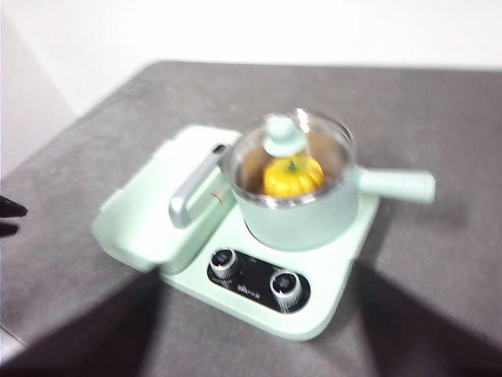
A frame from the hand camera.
A crop window is centered on the pumpkin. To re-center it on the chrome handle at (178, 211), which way should it slide, right or left?
Answer:
Left.
Which piece, right or left, would the chrome handle land in if the picture were sliced top to bottom at a point between the chrome handle and the pumpkin?
Answer:
Left.
